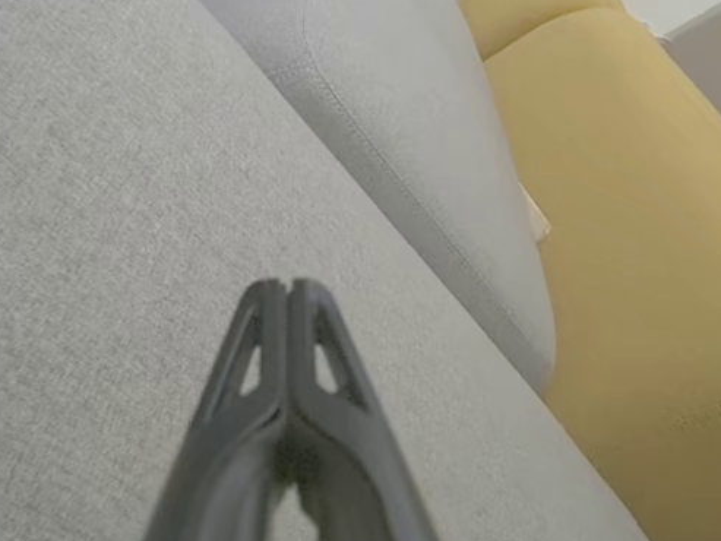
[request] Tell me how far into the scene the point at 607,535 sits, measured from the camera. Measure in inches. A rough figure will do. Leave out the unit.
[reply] 21
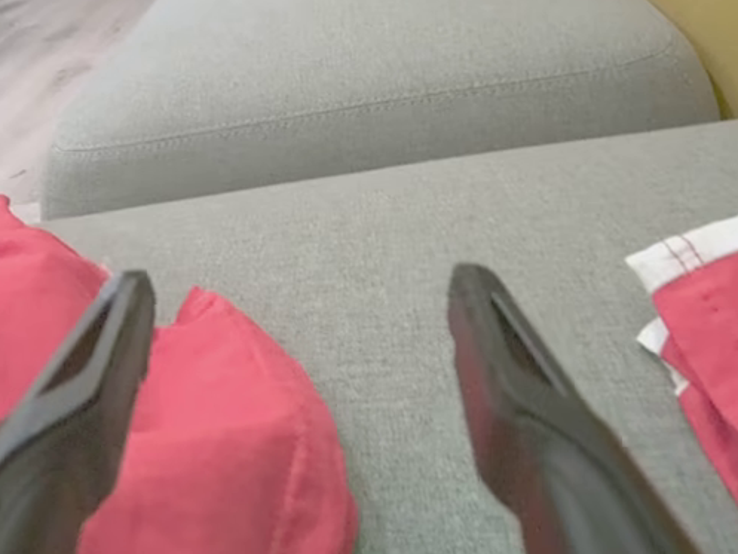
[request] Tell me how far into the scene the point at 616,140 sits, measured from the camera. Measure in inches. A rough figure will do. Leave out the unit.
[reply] 15
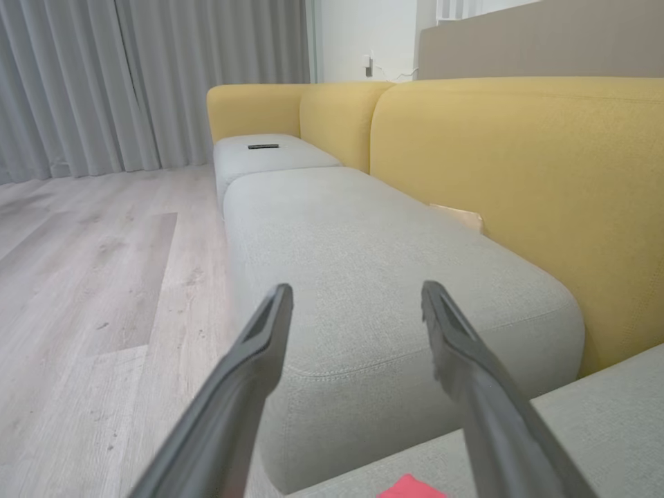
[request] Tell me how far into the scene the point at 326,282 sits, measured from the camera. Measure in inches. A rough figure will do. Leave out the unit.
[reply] 22
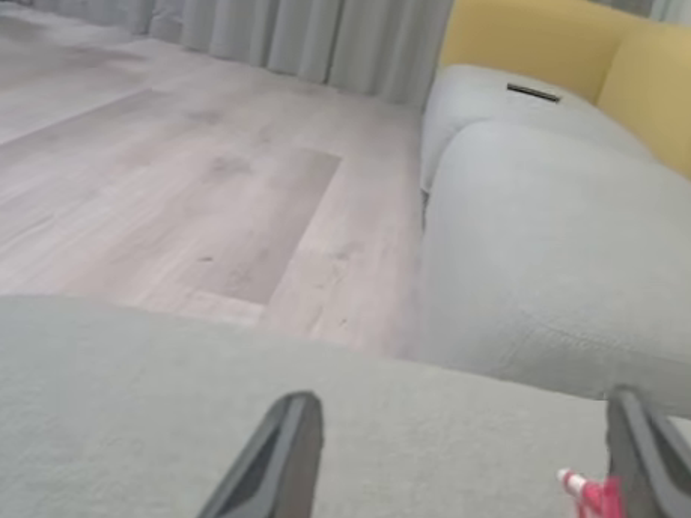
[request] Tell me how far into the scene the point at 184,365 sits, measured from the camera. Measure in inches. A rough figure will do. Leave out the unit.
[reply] 16
